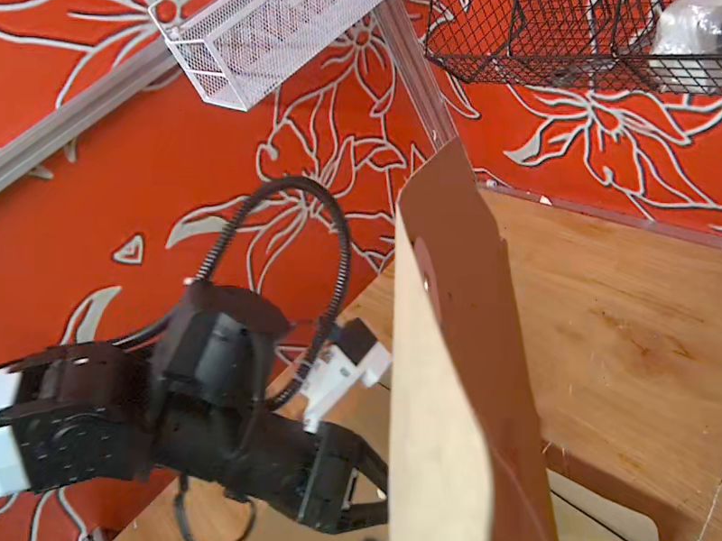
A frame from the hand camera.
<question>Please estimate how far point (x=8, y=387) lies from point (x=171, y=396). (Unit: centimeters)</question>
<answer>10.0 centimeters</answer>
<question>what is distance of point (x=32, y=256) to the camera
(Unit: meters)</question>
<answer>0.733 meters</answer>
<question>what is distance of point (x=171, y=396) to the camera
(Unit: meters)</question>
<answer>0.425 meters</answer>
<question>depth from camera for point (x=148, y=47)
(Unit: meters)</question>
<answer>0.734 meters</answer>
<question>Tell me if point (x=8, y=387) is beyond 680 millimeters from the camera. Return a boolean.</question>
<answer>false</answer>
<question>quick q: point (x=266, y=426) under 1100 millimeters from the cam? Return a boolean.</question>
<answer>true</answer>
